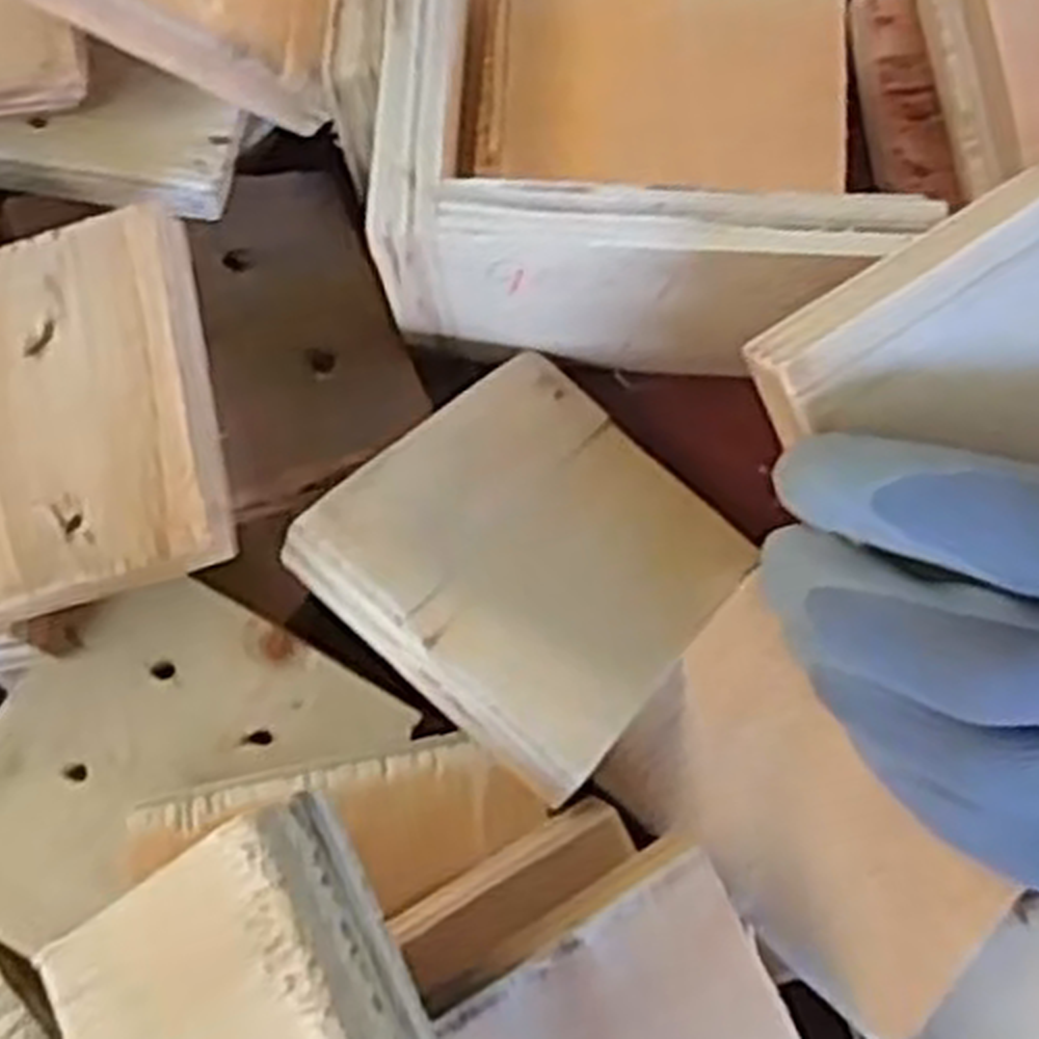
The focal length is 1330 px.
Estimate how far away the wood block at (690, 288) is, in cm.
32.5
